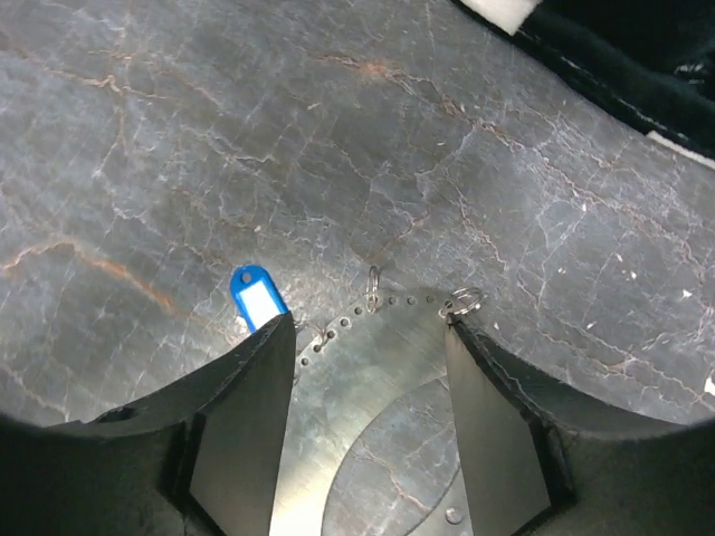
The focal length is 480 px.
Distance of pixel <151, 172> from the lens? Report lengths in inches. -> 11 inches
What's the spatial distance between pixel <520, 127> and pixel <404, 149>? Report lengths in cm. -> 6 centimeters
